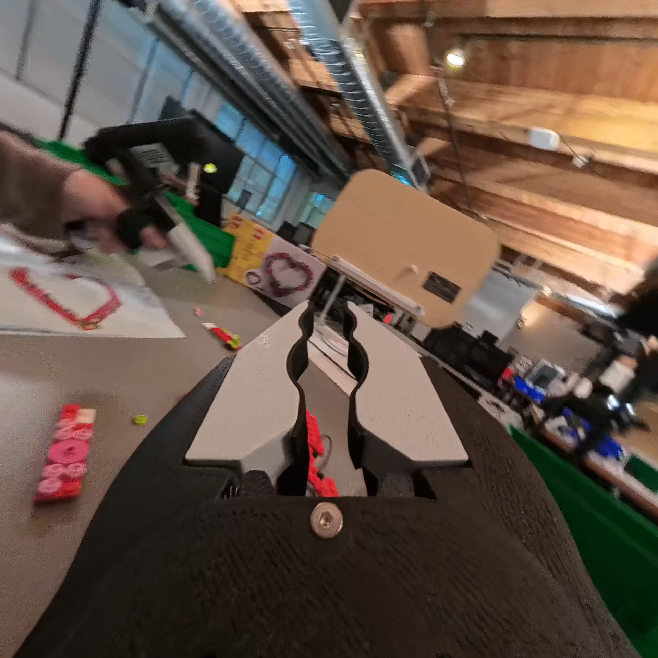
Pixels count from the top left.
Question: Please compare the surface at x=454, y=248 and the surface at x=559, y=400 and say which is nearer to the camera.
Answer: The surface at x=454, y=248 is the nearer one.

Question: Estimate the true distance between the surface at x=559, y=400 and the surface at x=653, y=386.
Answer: The distance is about 1.092 metres.

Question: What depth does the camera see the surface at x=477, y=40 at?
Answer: I'd say 2.716 metres.

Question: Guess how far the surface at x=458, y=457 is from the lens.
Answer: Roughly 0.064 metres.

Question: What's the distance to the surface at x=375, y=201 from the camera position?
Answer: I'd estimate 0.590 metres.

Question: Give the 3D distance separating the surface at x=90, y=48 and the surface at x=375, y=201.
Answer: It's about 6.904 metres.

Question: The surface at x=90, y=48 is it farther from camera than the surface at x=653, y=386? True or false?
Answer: true

